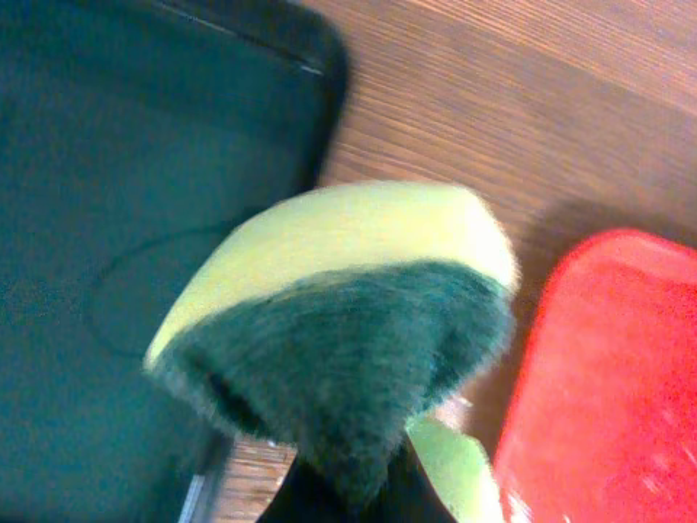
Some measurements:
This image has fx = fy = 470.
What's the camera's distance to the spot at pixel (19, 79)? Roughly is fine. Looks like 20 centimetres.
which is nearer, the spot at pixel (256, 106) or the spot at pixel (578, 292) That would be the spot at pixel (256, 106).
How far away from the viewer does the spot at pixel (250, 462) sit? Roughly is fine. The camera is 23 centimetres from the spot at pixel (250, 462).
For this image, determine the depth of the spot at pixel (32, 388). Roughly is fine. Looks like 21 centimetres.
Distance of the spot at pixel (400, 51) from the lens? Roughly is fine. It's roughly 23 centimetres from the lens.
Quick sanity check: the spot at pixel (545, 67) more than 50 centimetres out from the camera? No.
